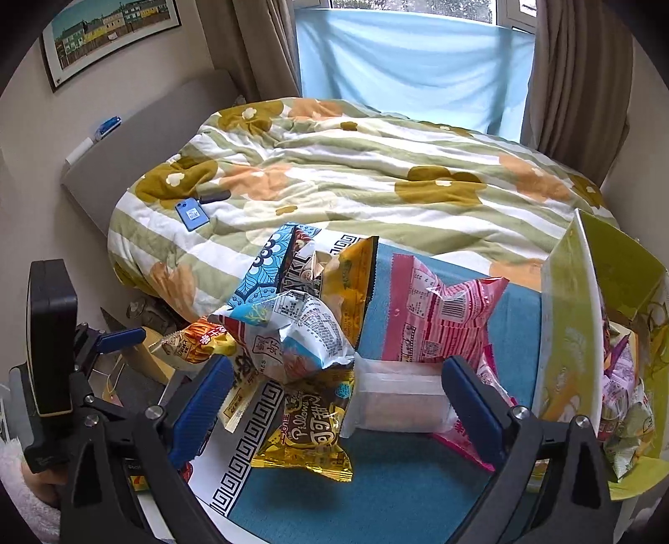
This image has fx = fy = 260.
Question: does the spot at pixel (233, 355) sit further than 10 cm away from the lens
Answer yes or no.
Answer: yes

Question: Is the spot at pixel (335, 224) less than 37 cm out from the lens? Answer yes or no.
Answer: no

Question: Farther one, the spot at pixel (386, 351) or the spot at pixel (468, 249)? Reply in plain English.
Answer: The farther one is the spot at pixel (468, 249).

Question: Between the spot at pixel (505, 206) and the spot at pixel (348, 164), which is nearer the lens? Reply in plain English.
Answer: The spot at pixel (505, 206).

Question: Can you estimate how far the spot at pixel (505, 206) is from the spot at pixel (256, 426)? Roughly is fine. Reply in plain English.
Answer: Looks like 73 cm.

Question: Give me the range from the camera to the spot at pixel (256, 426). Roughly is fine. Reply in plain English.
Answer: It's 23 cm away.

